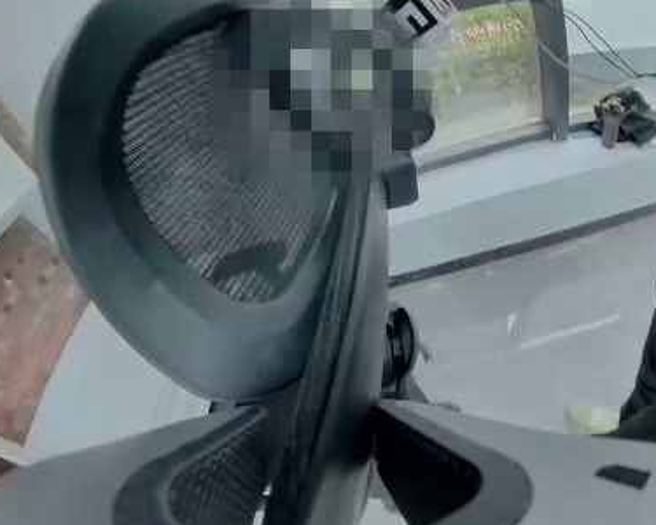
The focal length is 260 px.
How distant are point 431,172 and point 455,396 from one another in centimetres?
100.6

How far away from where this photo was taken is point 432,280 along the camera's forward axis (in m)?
1.28

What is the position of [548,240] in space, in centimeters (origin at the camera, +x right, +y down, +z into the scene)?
(101.2, -10.3, 102.0)

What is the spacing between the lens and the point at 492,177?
3.283ft

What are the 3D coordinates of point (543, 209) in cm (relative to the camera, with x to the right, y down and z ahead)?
(90.0, -22.5, 93.0)

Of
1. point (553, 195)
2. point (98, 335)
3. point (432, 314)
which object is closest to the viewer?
point (98, 335)

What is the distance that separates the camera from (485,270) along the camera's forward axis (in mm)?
1174

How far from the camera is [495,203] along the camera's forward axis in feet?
3.14

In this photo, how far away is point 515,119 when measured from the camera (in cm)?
106.8

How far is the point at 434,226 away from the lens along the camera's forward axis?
3.542 feet

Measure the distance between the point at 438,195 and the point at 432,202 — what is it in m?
0.05

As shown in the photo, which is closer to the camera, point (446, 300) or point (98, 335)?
point (98, 335)

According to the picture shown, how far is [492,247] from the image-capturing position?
43.27 inches

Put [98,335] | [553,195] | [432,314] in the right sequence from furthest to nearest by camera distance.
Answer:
[432,314] → [553,195] → [98,335]

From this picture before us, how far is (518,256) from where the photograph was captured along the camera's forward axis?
1.12 m

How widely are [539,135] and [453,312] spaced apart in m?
0.91

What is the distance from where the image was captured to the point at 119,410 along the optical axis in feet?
1.60

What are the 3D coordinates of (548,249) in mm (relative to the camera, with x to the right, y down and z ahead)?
(1048, -65, 1058)

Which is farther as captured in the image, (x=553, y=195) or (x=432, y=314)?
(x=432, y=314)

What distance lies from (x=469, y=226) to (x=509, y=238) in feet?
0.70

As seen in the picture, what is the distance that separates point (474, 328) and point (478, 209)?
1.667 feet

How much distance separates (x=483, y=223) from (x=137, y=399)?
1.33 meters

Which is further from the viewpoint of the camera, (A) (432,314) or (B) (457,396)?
(A) (432,314)
